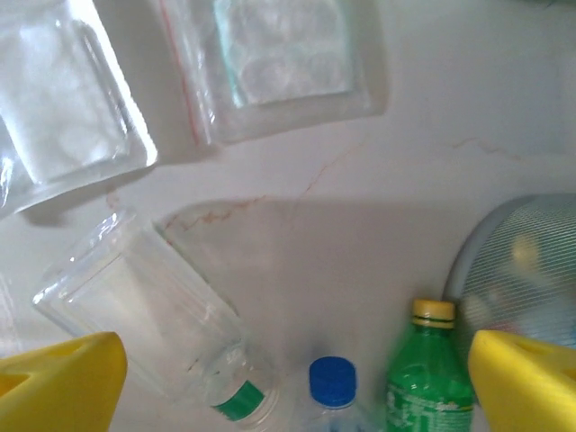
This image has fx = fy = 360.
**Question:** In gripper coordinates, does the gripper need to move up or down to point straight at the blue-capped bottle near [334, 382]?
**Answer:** down

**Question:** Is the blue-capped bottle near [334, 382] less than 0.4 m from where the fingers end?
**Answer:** yes

